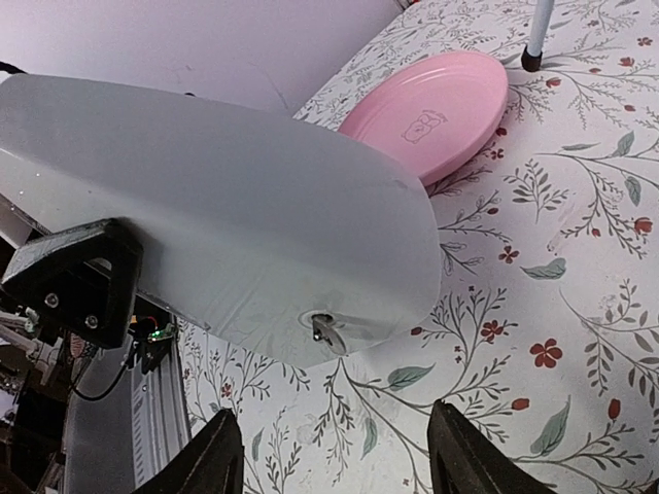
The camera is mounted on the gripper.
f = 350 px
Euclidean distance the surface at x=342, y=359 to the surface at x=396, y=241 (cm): 13.6
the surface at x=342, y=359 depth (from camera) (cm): 24.0
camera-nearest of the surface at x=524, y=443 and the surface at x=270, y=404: surface at x=524, y=443
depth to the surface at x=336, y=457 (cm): 19.6
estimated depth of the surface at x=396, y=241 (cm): 13.3
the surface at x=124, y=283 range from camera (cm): 11.6
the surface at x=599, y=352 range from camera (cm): 13.3
